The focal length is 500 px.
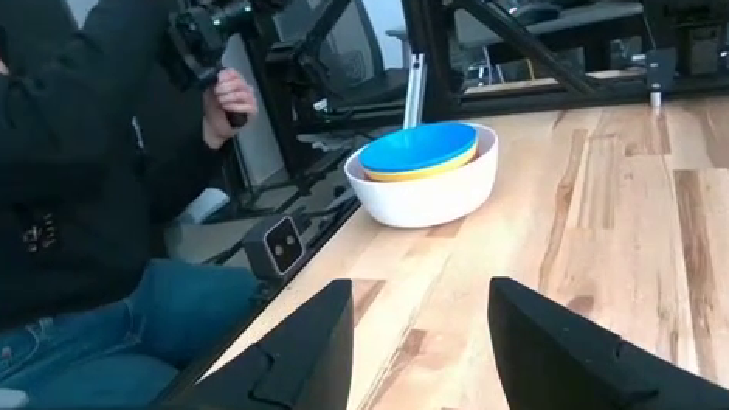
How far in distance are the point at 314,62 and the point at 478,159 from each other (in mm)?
494

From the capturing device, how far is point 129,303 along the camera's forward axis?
2.624 ft

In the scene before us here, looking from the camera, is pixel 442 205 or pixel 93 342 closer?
pixel 442 205

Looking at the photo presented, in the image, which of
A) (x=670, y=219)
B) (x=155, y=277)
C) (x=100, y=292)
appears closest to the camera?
(x=670, y=219)

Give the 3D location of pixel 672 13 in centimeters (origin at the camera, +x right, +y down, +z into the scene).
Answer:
(38.4, -23.9, 61.4)

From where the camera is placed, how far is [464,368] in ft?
1.043

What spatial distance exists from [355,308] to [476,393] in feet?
0.443

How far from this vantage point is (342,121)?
914 millimetres

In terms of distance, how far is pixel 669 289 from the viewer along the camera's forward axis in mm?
335

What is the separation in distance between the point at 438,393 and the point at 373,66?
2.564m

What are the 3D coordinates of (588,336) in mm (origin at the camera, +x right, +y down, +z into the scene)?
(34, 20, 75)

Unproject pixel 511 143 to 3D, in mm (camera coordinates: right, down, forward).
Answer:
(189, -79, 643)

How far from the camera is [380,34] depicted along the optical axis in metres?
2.683

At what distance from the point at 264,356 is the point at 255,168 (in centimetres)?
305.9

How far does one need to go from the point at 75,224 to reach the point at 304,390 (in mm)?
733

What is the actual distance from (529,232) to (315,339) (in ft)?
1.312

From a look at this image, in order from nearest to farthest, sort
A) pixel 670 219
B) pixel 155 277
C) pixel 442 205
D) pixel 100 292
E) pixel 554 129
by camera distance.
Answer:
pixel 670 219, pixel 442 205, pixel 554 129, pixel 100 292, pixel 155 277

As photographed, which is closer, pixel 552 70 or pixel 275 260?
pixel 275 260

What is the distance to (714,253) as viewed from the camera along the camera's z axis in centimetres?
35.6

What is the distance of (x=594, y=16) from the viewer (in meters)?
1.018

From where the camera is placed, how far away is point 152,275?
863mm

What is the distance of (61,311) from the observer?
0.710 meters
